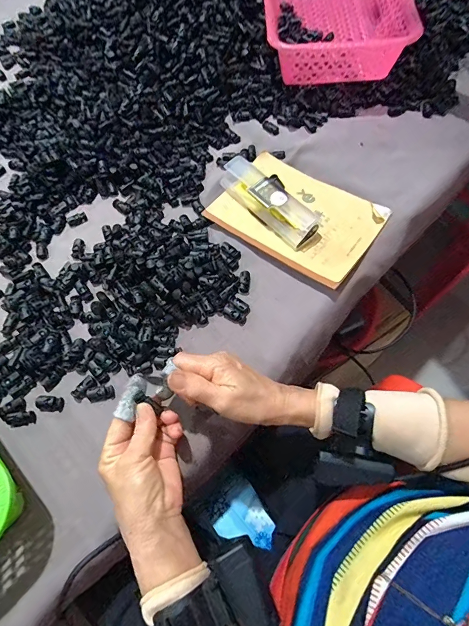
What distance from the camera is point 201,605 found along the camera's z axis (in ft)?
0.897

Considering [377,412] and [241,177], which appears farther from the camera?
[241,177]

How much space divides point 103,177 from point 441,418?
51.7 centimetres

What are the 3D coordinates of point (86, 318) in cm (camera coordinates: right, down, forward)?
(-18.0, 0.7, 43.8)

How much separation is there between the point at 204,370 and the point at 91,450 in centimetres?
15.2

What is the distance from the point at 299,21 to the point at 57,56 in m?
0.443

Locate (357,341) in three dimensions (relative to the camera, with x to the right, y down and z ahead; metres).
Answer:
(0.209, 0.049, 0.609)

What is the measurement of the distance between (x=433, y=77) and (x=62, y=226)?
0.617 metres

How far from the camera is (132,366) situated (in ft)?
1.332

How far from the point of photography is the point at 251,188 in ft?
1.538

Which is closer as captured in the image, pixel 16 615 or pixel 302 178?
pixel 16 615

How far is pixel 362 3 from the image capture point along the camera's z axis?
2.055ft

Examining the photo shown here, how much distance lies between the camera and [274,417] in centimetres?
33.5

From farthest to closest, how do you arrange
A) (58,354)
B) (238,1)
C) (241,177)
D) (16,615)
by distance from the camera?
1. (238,1)
2. (241,177)
3. (58,354)
4. (16,615)

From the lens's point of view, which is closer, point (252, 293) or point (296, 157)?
point (252, 293)

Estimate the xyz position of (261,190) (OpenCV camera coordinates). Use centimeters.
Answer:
(3.5, -15.8, 46.4)

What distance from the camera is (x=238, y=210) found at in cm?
49.7

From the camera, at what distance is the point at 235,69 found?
581 mm

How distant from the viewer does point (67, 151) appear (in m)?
0.533

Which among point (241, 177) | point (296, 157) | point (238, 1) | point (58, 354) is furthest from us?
point (238, 1)

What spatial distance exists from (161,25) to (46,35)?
26.9 cm

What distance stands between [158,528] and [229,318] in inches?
8.91

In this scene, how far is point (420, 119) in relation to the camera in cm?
55.8
